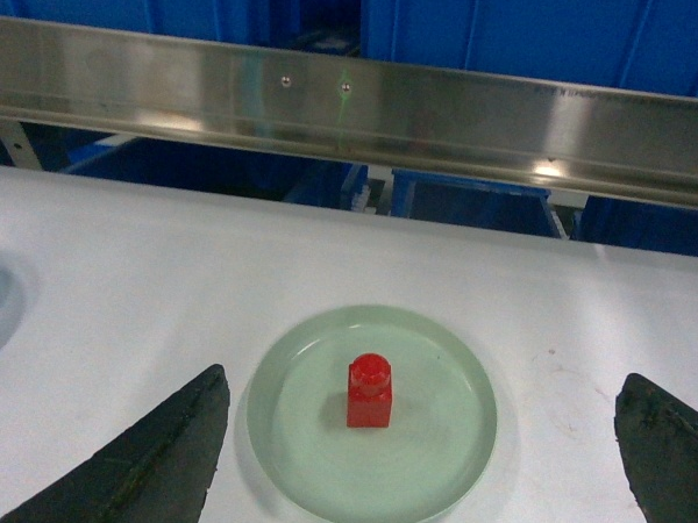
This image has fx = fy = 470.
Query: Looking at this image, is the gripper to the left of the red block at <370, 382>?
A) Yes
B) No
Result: B) No
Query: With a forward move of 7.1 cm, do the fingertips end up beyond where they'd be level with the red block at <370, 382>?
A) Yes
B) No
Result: B) No
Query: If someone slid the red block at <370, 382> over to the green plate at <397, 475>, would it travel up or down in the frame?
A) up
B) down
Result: B) down
